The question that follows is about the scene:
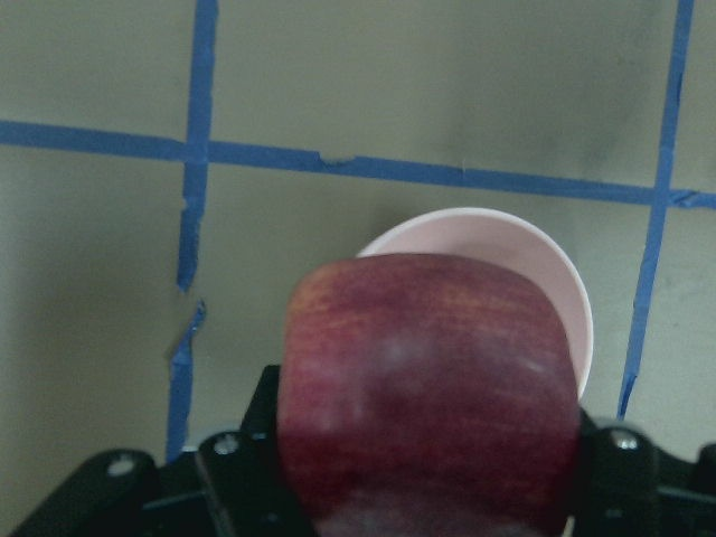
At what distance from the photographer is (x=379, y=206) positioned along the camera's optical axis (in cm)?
25.1

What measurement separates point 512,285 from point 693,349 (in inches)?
9.45

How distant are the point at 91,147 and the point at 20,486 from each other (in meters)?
0.152

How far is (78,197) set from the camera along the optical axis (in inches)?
8.69

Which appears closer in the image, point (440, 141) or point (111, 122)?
point (111, 122)

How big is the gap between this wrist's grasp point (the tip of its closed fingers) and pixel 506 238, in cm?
10.4

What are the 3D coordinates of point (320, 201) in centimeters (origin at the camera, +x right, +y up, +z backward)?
(-2.2, 3.0, -24.4)

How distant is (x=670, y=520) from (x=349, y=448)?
6.2 centimetres

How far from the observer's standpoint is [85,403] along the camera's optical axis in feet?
0.761

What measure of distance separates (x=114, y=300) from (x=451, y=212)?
0.498 ft

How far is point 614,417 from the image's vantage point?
29.8cm

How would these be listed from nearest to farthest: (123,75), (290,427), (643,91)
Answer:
(290,427) < (123,75) < (643,91)

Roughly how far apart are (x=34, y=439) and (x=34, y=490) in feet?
0.079

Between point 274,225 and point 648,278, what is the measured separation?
0.207 m

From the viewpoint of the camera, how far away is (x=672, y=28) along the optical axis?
0.275m

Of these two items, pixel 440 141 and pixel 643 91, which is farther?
pixel 643 91

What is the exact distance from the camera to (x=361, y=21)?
23.8cm

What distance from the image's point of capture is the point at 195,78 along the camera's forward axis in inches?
8.88

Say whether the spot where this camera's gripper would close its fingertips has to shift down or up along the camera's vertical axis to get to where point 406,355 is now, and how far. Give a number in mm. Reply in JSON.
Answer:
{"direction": "up", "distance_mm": 20}

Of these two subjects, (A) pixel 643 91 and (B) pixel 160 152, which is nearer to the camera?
(B) pixel 160 152

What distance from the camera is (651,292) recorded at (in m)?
0.293

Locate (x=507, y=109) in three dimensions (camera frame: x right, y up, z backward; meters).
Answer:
(0.070, 0.078, -0.260)

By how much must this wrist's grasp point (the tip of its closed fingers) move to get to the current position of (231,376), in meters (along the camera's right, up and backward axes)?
(-0.075, -0.013, -0.086)

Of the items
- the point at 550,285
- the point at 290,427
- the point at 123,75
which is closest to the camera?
the point at 290,427

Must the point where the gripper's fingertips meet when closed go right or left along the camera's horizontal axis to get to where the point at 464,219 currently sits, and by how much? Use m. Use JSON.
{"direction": "right", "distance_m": 0.031}

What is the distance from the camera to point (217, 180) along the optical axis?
0.233 m

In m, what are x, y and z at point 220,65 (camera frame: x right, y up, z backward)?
(-0.064, 0.087, -0.227)
